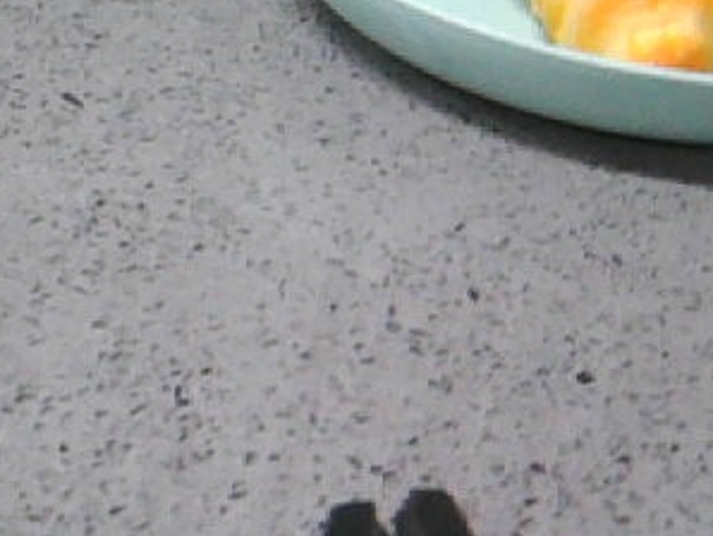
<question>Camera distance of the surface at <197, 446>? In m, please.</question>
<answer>0.183 metres</answer>
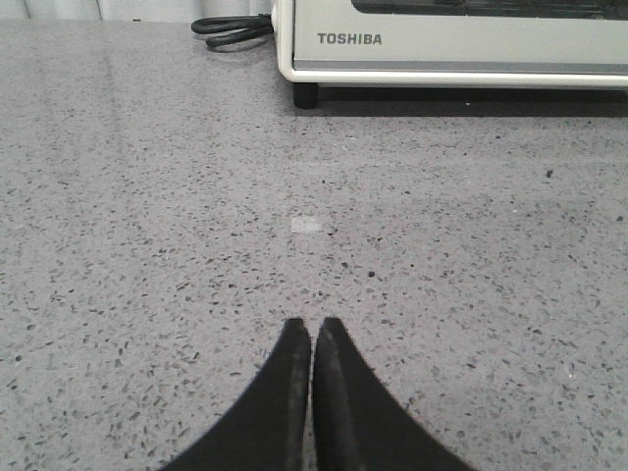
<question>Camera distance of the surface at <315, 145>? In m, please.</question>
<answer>0.299 metres</answer>
